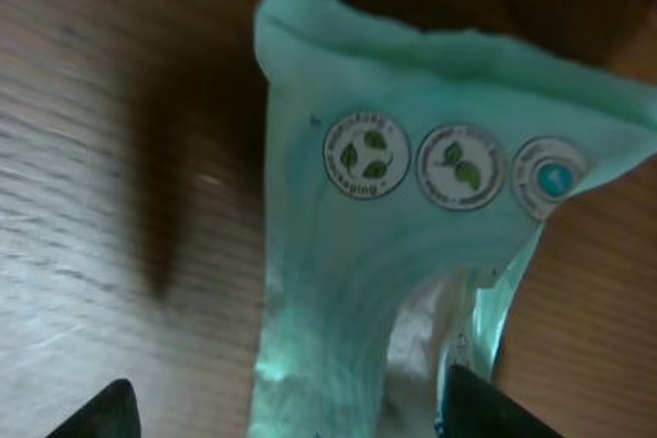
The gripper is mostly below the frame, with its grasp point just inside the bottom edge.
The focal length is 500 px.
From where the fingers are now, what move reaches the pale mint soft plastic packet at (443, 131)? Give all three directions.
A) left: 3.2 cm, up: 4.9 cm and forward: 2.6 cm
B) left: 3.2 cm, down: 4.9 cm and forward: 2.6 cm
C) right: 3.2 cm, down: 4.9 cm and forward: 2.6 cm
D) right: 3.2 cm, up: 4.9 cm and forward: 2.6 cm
D) right: 3.2 cm, up: 4.9 cm and forward: 2.6 cm
